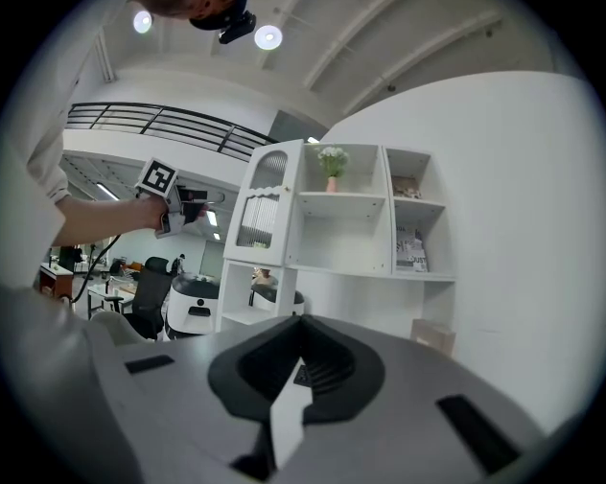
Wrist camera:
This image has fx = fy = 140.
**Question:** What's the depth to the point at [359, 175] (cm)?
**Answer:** It's 81.6 cm away.

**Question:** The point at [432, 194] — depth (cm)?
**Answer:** That's 55.1 cm.

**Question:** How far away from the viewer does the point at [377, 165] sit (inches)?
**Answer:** The depth is 25.3 in.

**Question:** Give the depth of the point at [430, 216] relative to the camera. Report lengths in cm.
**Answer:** It's 56.0 cm away.

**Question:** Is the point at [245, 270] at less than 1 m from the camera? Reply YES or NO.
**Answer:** YES

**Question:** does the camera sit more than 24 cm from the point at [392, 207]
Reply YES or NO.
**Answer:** YES

